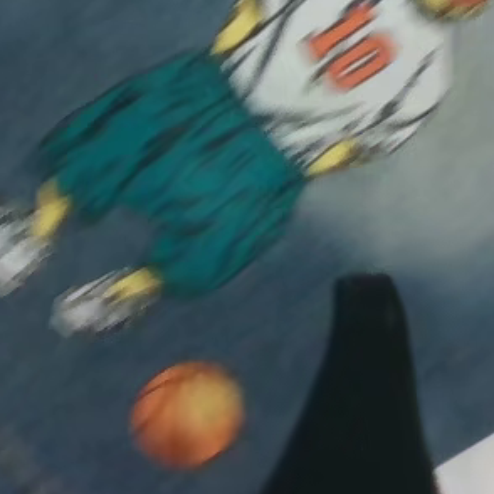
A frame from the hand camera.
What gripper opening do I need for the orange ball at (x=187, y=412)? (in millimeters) 31 millimeters
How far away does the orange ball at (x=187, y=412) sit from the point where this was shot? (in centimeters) 27.8 centimeters
